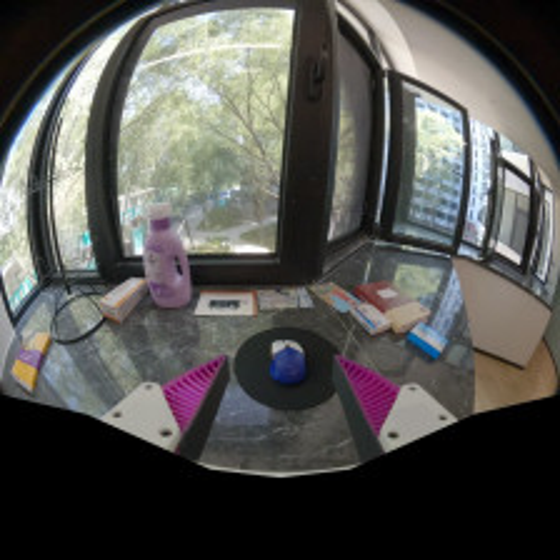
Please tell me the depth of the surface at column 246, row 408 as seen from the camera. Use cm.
31.1 cm, roughly.

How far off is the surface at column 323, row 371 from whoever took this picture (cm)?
Roughly 39.5 cm from the viewpoint.

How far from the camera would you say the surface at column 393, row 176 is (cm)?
100.4 cm from the camera.

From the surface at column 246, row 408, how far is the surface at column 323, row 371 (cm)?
I get 16.7 cm.

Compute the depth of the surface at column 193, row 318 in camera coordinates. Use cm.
Looks like 50.9 cm.

